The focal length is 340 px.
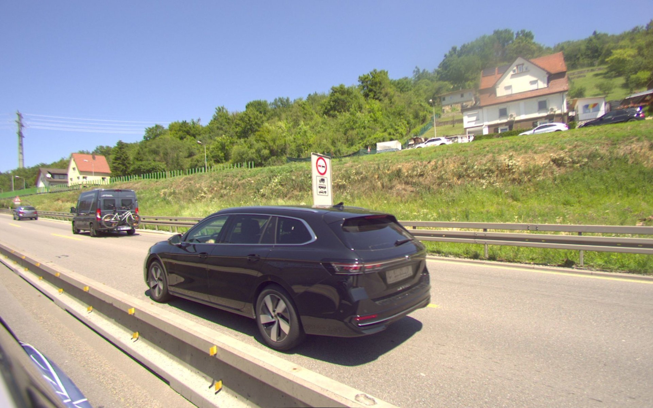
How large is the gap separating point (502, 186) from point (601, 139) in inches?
352

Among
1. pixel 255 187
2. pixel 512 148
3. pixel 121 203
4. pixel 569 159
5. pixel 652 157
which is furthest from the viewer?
pixel 255 187

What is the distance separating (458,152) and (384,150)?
36.8ft

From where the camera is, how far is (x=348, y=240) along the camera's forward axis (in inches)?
188

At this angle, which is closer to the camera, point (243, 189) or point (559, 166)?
point (559, 166)

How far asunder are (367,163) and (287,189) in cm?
857

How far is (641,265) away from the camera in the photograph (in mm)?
7284

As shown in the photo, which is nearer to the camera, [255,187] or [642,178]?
[642,178]

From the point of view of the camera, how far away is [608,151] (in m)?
23.6

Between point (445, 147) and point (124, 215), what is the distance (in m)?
28.3

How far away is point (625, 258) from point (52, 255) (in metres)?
16.0

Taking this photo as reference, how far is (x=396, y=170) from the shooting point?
98.2ft

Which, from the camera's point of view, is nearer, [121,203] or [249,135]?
[121,203]

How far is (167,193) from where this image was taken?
4511 cm

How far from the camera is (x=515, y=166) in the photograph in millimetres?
25097

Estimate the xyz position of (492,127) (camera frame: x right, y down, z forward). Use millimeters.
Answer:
(24097, -10328, 47897)

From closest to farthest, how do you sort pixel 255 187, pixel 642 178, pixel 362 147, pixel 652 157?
pixel 642 178, pixel 652 157, pixel 255 187, pixel 362 147

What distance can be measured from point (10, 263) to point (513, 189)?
2488 centimetres

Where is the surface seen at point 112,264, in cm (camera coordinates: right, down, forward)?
(-558, 160, 904)

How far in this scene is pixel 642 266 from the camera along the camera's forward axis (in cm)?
694

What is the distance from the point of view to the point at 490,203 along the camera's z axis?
2181 centimetres

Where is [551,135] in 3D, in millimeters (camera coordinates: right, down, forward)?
(19661, -5630, 29049)

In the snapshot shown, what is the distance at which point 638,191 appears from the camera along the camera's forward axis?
62.8ft
